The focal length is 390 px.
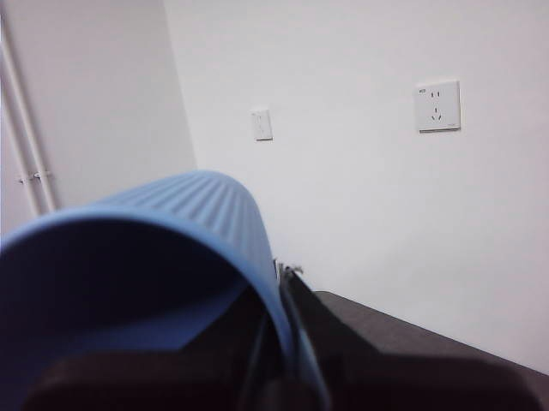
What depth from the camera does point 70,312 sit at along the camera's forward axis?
0.134 metres

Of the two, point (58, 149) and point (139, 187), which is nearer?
point (139, 187)

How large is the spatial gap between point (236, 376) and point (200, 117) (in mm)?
1316

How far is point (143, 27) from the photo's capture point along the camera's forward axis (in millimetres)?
1180

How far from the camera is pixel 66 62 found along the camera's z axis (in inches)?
41.94

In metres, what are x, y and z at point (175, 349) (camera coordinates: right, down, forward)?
(-0.041, 0.057, 0.151)

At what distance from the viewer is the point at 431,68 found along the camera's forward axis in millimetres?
723

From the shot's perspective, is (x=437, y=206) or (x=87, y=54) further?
(x=87, y=54)

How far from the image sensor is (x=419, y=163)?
79.8cm

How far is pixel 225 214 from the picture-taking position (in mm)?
111

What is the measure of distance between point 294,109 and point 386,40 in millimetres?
294

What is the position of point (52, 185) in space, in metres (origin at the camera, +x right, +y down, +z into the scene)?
(-0.640, -0.053, 1.089)

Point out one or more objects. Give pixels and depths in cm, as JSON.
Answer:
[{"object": "wall socket", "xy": [437, 106], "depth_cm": 73.2}]

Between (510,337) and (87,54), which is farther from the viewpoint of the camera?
(87,54)

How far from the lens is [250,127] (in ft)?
3.716

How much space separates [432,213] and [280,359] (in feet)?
2.559

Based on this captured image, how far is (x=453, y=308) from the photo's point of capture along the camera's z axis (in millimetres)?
841

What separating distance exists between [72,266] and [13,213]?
1142 mm
